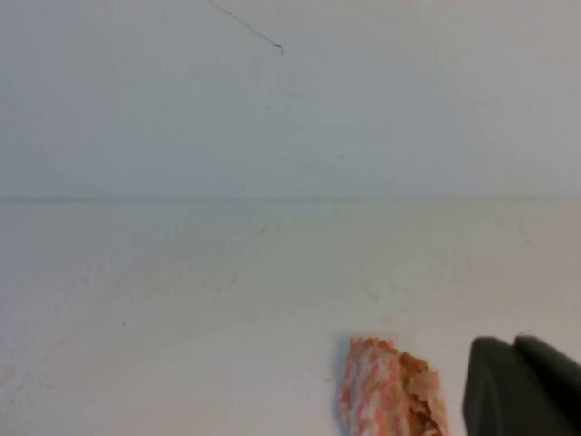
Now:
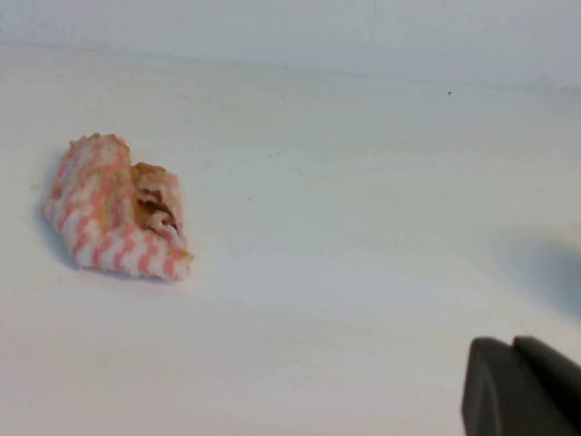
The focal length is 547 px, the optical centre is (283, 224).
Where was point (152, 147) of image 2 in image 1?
[412, 329]
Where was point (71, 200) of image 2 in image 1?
[361, 416]
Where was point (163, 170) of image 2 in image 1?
[426, 366]
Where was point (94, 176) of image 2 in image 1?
[376, 393]
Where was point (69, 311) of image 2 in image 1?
out of view
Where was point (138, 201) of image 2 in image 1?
[410, 410]
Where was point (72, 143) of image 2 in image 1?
[352, 342]
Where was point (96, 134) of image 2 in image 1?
[370, 340]
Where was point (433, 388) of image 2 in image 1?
out of view
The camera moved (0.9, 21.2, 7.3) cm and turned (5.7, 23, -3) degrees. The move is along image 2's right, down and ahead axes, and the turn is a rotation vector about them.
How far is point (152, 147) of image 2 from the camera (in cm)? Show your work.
Match in image 1: (412, 329)
Lens distortion: small
Without the rotation = (412, 329) rotated by (-5.7, -23, 3) degrees = (182, 387)
Disparity in y = 387 - 147 = 240 px
Pixels from centre = 387 - 224 = 163 px
Depth = (focal length * move down - pixels from centre * move ahead) / disparity = (547 * 21.2 - 163 * 7.3) / 240 = (11596.4 - 1189.9) / 240 = 10406.5 / 240 = 43.4 cm
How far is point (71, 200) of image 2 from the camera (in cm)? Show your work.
Match in image 1: (361, 416)
Lens distortion: small
Without the rotation = (361, 416) rotated by (-5.7, -23, 3) degrees = (123, 485)
Disparity in y = 485 - 200 = 285 px
Pixels from centre = 485 - 224 = 261 px
Depth = (focal length * move down - pixels from centre * move ahead) / disparity = (547 * 21.2 - 261 * 7.3) / 285 = (11596.4 - 1905.3) / 285 = 9691.1 / 285 = 34.0 cm
